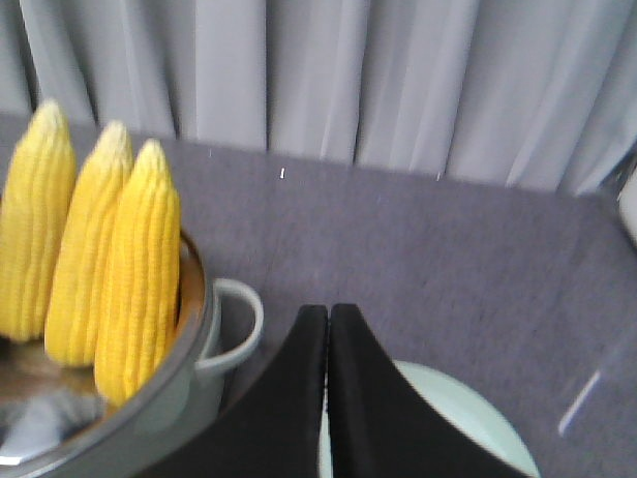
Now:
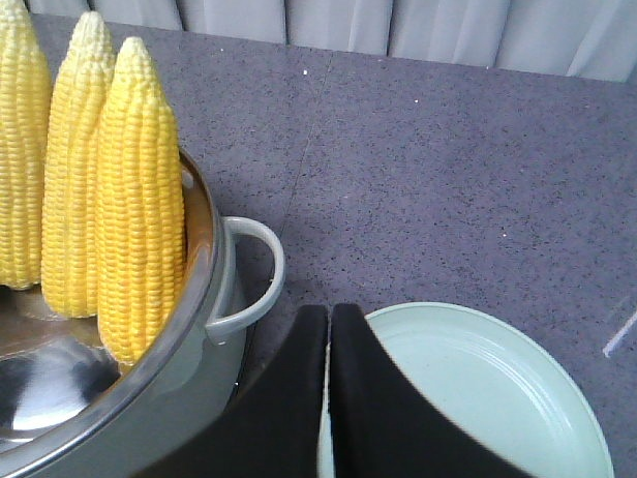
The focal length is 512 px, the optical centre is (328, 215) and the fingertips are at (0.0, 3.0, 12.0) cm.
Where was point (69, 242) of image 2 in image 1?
[76, 299]
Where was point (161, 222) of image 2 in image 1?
[161, 284]
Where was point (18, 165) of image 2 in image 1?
[39, 235]
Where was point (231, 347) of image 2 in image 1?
[212, 393]
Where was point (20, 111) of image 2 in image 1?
[49, 193]
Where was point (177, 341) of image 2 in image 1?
[169, 377]
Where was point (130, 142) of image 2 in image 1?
[143, 219]
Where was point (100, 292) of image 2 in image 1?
[101, 338]
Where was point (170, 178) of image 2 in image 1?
[172, 248]
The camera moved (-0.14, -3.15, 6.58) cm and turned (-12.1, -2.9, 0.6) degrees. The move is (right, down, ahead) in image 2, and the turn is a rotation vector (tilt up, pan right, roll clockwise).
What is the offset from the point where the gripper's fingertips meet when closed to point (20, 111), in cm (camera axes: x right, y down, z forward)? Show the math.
In image 1: (49, 193)
Lens distortion: small
Corrected for the turn = (49, 193) rotated by (12.1, 2.9, -0.6) degrees = (73, 87)
Shift in x = 73 - 20 = 53 px
Pixels from centre = 73 - 328 = -255 px
Depth = (focal length × move right - pixels from centre × move ahead) / shift = (512 × (-0.14) - (-255) × 6.58) / 53 = (-71.68 - (-1677.9)) / 53 = 1606.22 / 53 = 30.3 cm
Right of the camera ≈ -18.0 cm
Down from the camera ≈ -6.1 cm
Offset = (right, down, depth) - fingertips = (-18.0, -6.1, 30.3) - (0.0, 3.0, 12.0) = (-18.0, -9.1, 18.3) cm
Is that point where the fingertips would close? no
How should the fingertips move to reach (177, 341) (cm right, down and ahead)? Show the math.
In image 1: (169, 377)
Lens distortion: small
Corrected for the turn = (169, 377) rotated by (12.1, 2.9, -0.6) degrees = (204, 264)
Shift in y = 264 - 341 = -77 px
Pixels from centre = 264 - 215 = 49 px
Depth = (focal length × move down - pixels from centre × move ahead) / shift = (512 × (-3.15) - 49 × 6.58) / (-77) = (-1612.8 - 322.42) / (-77) = -1935.22 / (-77) = 25.1 cm
Right of the camera = (x - centre x) × depth / focal length = (177 - 328) × 25.1 / 512 = -7.4 cm
Down from the camera = (y - centre y) × depth / focal length = (341 - 215) × 25.1 / 512 = 6.2 cm
Offset = (right, down, depth) - fingertips = (-7.4, 6.2, 25.1) - (0.0, 3.0, 12.0) = (-7.4, 3.2, 13.1) cm
Is that point where the fingertips would close? no
